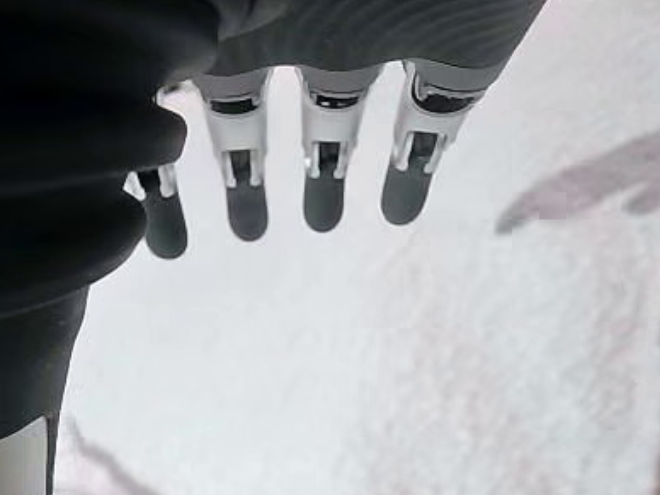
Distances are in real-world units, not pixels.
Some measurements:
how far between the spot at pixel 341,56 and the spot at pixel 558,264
The distance is about 222 mm.

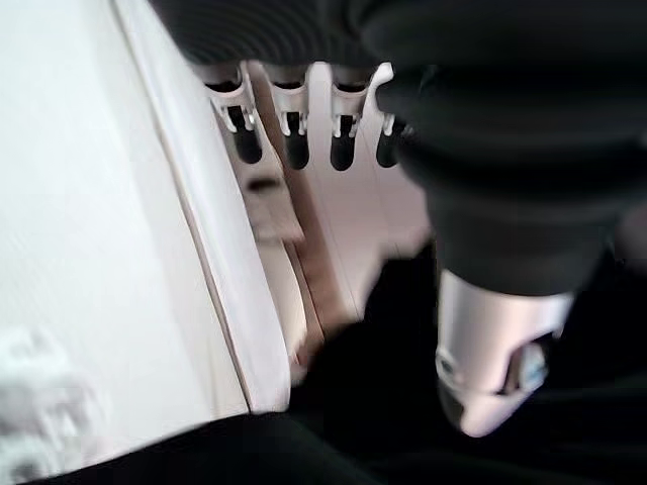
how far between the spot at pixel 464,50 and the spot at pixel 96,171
The distance is about 691 mm.

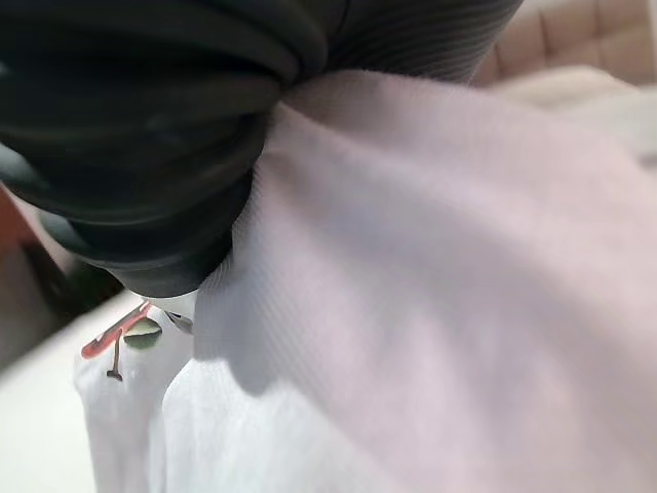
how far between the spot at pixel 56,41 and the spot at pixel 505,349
The distance is about 104 mm.

